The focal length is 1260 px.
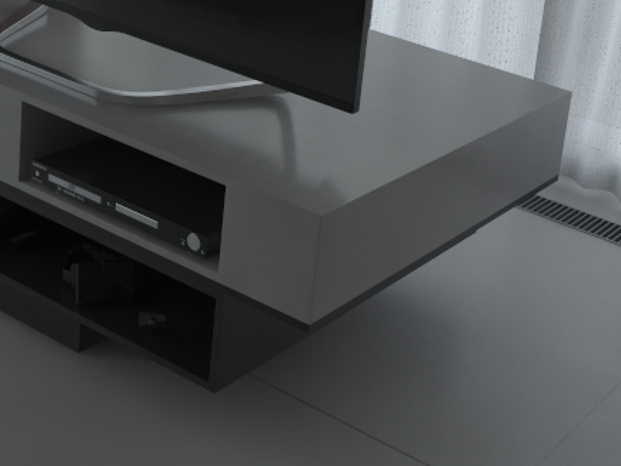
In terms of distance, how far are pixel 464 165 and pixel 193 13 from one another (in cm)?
56

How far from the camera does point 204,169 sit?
208 centimetres

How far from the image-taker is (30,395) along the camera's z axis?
238 cm

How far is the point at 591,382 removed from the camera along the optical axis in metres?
2.57

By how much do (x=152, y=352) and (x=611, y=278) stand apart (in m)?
1.20

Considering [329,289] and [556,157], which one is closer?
[329,289]

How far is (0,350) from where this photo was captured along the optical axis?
98.4 inches

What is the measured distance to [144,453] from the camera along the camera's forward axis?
2258mm

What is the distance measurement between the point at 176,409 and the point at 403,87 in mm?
742

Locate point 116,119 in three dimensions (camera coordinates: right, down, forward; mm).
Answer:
(-338, -199, 2237)

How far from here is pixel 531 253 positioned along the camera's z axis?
10.0 feet

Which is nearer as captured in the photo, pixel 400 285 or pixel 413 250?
pixel 413 250

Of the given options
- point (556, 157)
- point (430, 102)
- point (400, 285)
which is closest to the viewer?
point (430, 102)

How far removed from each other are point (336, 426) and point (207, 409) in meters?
0.23

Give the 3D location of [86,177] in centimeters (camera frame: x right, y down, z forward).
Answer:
(-40, -10, 230)

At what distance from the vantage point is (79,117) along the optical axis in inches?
88.0

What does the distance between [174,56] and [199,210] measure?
0.48 metres

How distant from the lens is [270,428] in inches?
92.5

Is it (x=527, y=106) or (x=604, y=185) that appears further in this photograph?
(x=604, y=185)

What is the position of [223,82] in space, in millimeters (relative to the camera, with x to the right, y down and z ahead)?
(-170, -290, 2457)

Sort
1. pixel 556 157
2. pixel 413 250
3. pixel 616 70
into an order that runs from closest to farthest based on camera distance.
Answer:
pixel 413 250 → pixel 556 157 → pixel 616 70

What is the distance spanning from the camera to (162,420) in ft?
7.69

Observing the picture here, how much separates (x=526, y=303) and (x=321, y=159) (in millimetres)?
860
